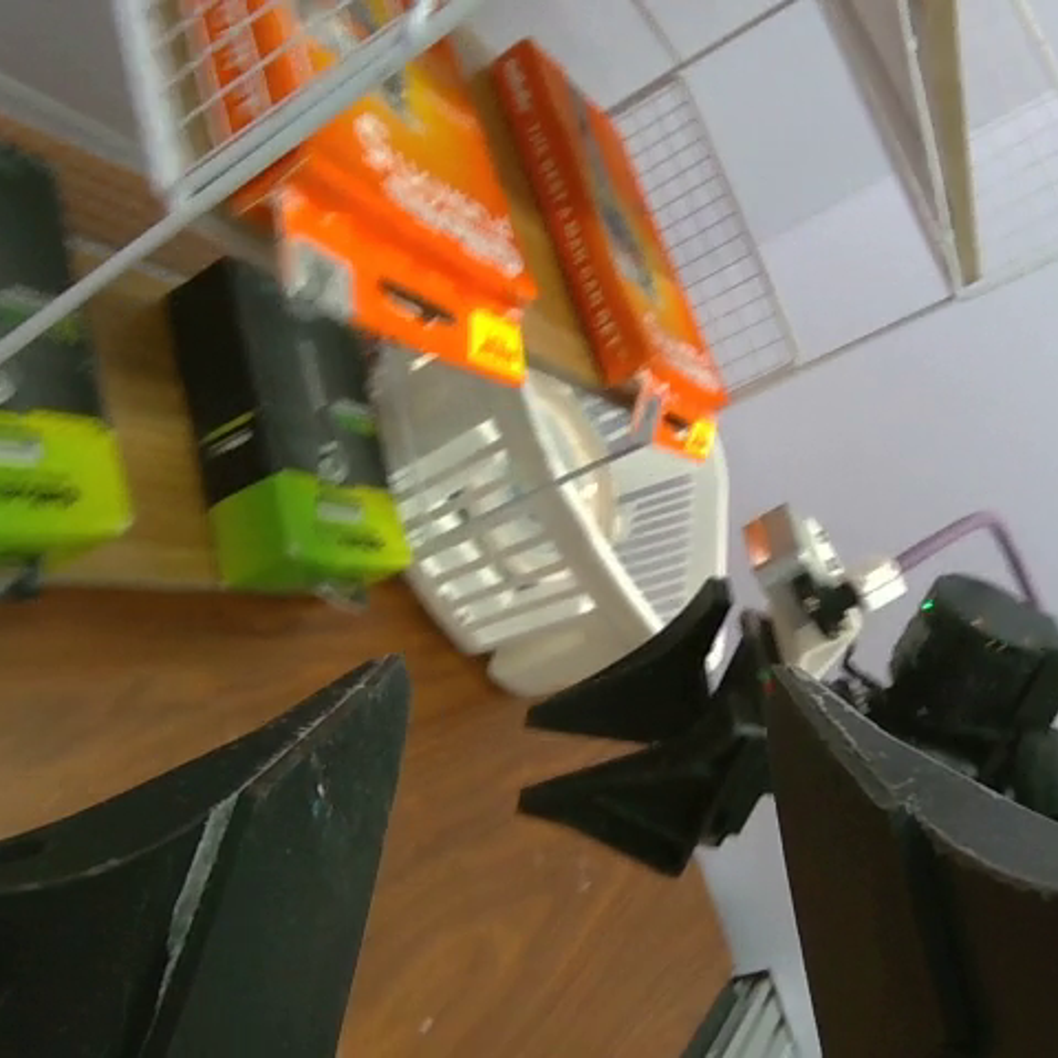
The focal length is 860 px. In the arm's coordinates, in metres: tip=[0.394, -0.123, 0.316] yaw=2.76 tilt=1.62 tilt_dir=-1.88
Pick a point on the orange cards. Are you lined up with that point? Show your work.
Orange cards: pixel (408, 186)
Spot straight below the gripper: left of the image
Gap right in the image ≈ -0.053 m (as if seen from straight overhead; perspective puts the point's pixel right of the landing spot)
Gap up in the image ≈ 0.143 m
Image right, in the arm's axes = (cos(yaw), sin(yaw)) = (cos(2.76), sin(2.76)) = (-0.928, 0.372)
Image up, in the arm's axes = (-sin(yaw), cos(yaw)) = (-0.372, -0.928)
Move = gap right × image right + gap up × image up = -0.053 × (-0.928, 0.372) + 0.143 × (-0.372, -0.928) = (-0.004, -0.152) m
Goal = tip + move = (0.394, -0.123) + (-0.004, -0.152) = (0.390, -0.275) m
Length of the move = √((-0.004)² + (-0.152)²) = 0.152 m
Lined up (within 0.02 m)? 0.152 ≥ 0.02, so no
